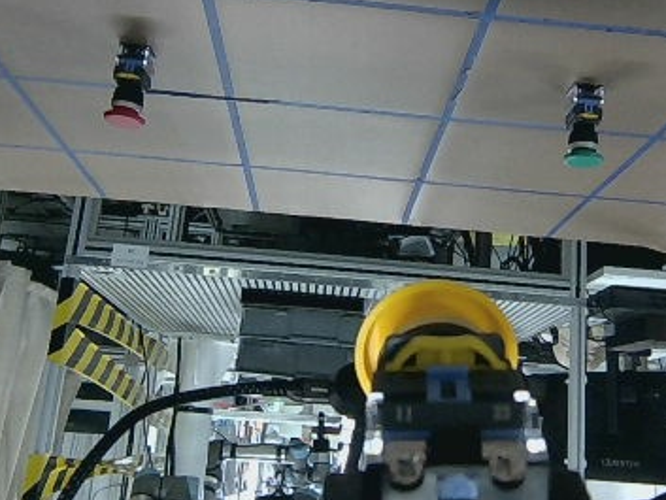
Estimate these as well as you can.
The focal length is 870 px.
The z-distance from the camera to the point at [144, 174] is 1.30 meters.
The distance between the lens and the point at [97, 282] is 2.26 meters.
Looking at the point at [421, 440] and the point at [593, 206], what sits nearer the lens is the point at [421, 440].
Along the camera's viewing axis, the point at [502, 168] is 1.11 meters out.
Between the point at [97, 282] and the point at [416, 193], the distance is 1.24 meters.
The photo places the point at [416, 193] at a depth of 1.25 meters.
